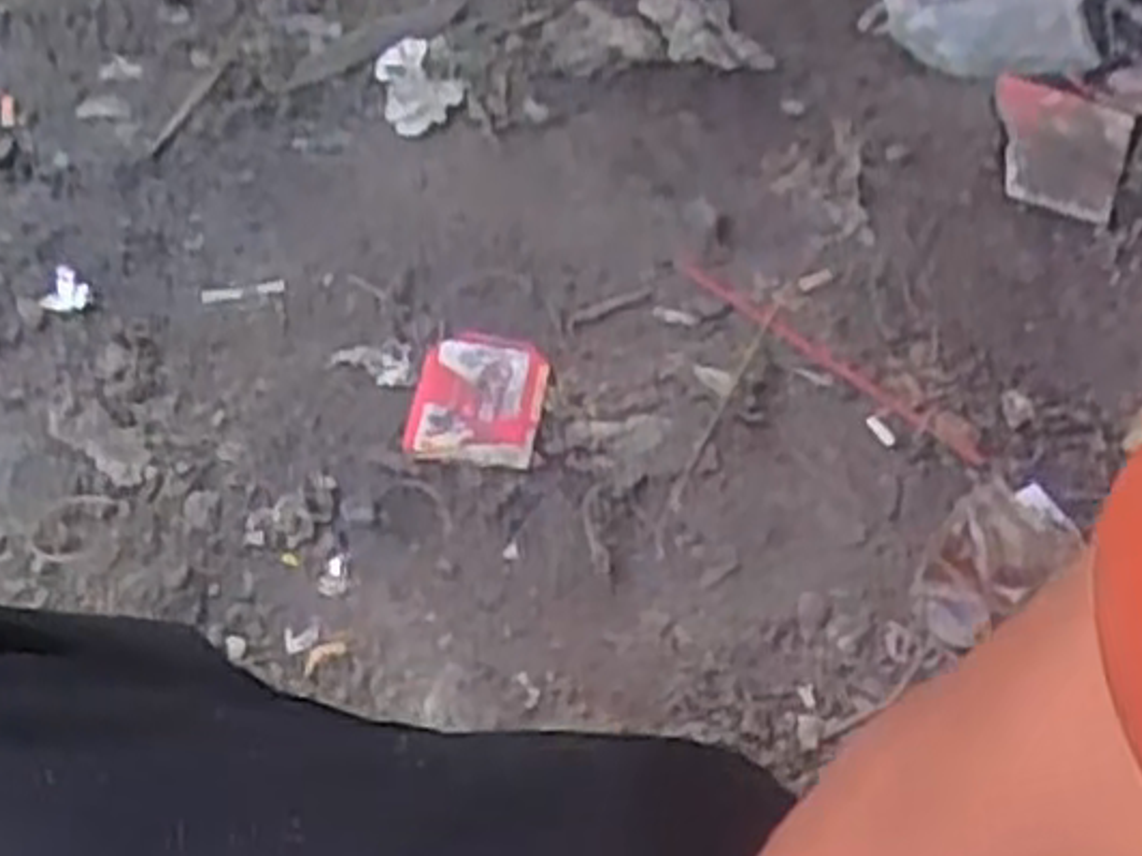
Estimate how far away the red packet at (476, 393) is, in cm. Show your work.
Edges: (493, 336), (466, 463)
True span ≈ 8.0 cm
Span in pixels = √((493 - 466)² + (463 - 336)²) = 130 px
Focal length ≈ 1530 px
Distance = focal length · true span / span in pixels = 1530 · 8.0 / 130 = 94.2 cm
